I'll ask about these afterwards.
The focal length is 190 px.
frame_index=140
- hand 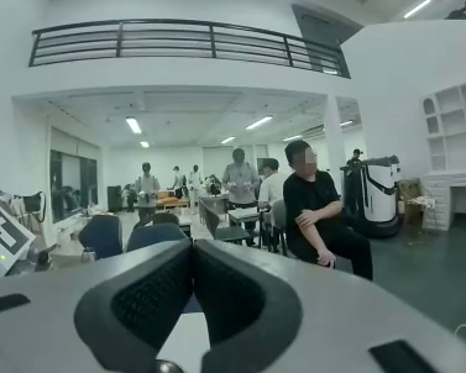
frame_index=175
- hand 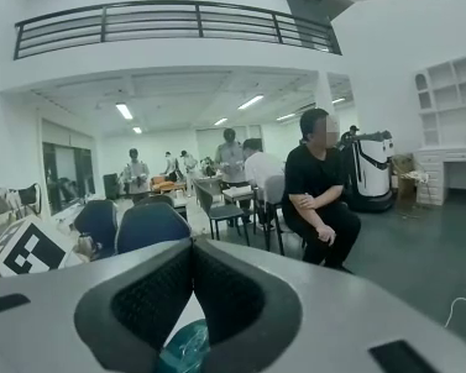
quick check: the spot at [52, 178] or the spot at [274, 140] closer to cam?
spot at [52, 178]

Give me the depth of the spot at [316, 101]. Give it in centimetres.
362

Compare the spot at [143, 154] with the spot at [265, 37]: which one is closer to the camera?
spot at [265, 37]

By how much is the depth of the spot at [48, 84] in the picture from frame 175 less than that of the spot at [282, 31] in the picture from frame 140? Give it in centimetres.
182

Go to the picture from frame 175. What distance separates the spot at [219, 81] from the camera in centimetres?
372

